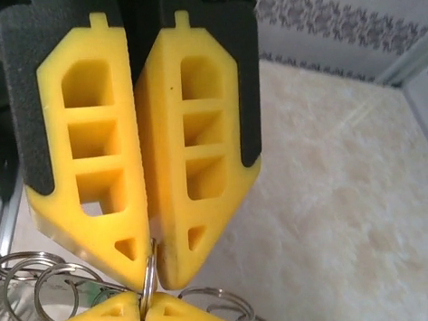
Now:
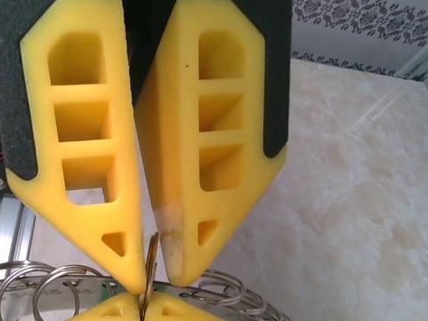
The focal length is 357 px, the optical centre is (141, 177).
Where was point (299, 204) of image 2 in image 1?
[279, 208]
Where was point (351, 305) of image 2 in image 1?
[328, 307]
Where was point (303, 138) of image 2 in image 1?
[285, 143]
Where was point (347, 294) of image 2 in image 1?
[325, 296]
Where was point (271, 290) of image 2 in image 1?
[250, 293]
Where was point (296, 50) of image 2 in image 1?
[280, 54]
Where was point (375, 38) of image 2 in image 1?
[355, 45]
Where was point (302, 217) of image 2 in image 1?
[282, 220]
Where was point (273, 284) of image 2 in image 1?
[253, 287]
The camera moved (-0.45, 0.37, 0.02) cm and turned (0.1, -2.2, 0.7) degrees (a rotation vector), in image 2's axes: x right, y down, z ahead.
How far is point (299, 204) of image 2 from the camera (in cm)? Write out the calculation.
Match in image 1: (279, 208)
Lens distortion: small
Without the rotation = (279, 208) rotated by (-0.1, 2.2, -0.7) degrees = (295, 207)
Disparity in x = 295 - 299 = -4 px, too small to triangulate
Depth by eye ≈ 49.1 cm
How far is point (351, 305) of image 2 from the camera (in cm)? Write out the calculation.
Match in image 1: (328, 307)
Lens distortion: small
Without the rotation = (328, 307) rotated by (-0.1, 2.2, -0.7) degrees = (348, 308)
Disparity in x = 348 - 351 = -3 px, too small to triangulate
Depth by eye ≈ 42.9 cm
